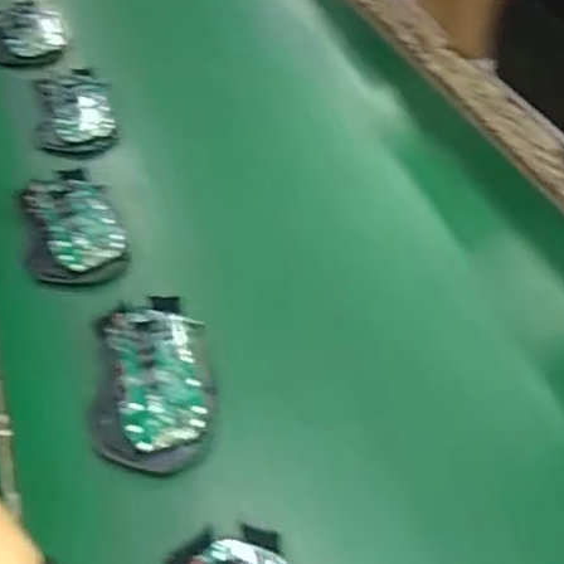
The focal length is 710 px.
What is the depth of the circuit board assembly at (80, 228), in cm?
53.1
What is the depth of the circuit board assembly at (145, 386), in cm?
42.8
